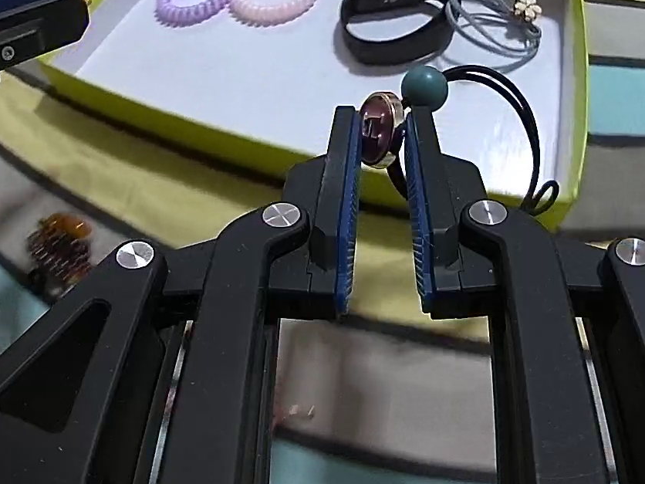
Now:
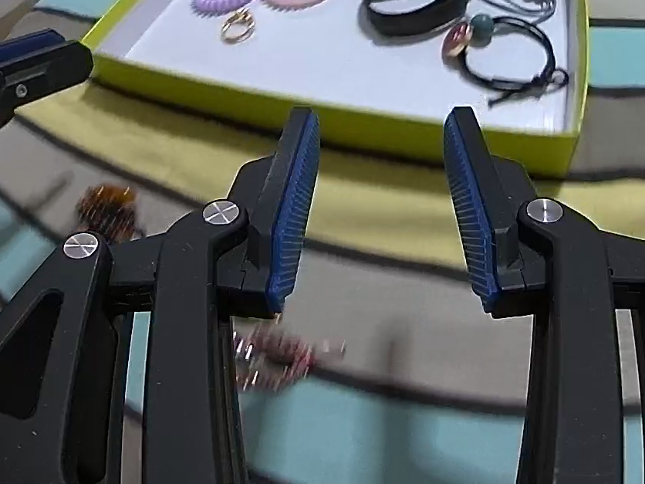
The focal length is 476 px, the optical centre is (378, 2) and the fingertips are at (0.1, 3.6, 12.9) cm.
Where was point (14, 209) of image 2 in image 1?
out of view
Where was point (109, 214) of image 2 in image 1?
[62, 249]
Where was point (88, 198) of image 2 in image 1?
[39, 229]
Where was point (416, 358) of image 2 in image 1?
[391, 423]
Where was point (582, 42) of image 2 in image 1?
[580, 81]
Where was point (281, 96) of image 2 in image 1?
[245, 130]
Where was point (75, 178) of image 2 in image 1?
[28, 202]
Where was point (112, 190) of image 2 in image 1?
[66, 221]
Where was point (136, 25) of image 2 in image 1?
[95, 32]
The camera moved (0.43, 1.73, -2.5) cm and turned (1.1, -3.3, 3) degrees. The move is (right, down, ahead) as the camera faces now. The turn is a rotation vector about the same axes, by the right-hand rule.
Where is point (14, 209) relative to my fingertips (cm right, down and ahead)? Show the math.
Match in image 1: out of view, so can't triangulate
Estimated depth ≈ 19.6 cm
Right of the camera ≈ -21.2 cm
Down from the camera ≈ 12.0 cm
From the fingertips = (right, down, depth) - fingertips = (-21.2, 12.0, 19.6) - (0.1, 3.6, 12.9) = (-21.3, 8.4, 6.7) cm
Would closing now pinch that exact spot? no
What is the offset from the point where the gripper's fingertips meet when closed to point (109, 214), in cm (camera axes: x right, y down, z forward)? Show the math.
Match in image 1: (62, 249)
Lens distortion: too large to triangulate
Estimated depth ≈ 17.9 cm
Right of the camera ≈ -12.4 cm
Down from the camera ≈ 9.8 cm
From the fingertips = (right, down, depth) - fingertips = (-12.4, 9.8, 17.9) - (0.1, 3.6, 12.9) = (-12.5, 6.2, 5.0) cm
Would closing now pinch that exact spot? no
